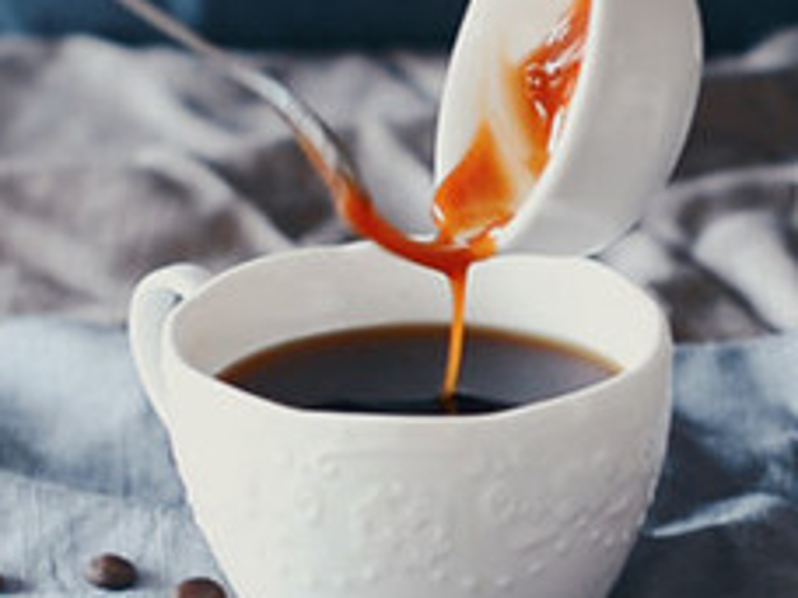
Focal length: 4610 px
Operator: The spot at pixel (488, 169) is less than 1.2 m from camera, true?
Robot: Yes.
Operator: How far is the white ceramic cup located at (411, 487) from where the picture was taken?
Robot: 77.6 cm.
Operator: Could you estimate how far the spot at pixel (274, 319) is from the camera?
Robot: 83.4 cm.
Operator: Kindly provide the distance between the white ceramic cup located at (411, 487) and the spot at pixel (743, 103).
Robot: 31.7 cm.
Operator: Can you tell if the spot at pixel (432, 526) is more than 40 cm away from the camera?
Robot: Yes.
